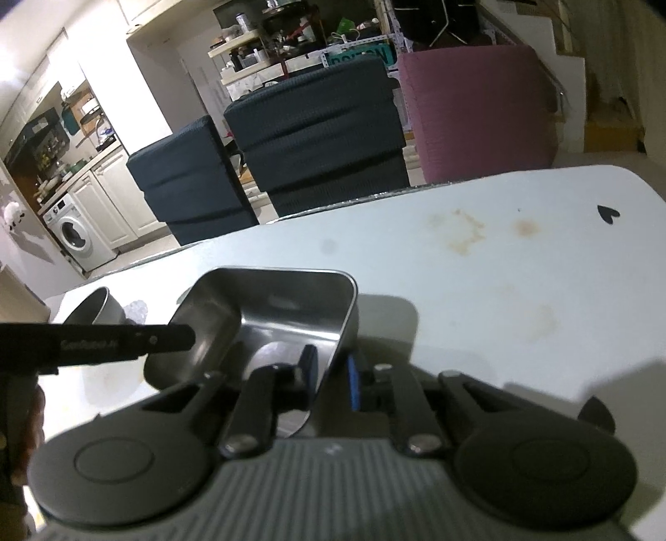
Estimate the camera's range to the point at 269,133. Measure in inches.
26.3 in
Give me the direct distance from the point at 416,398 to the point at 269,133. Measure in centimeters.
73.1 cm
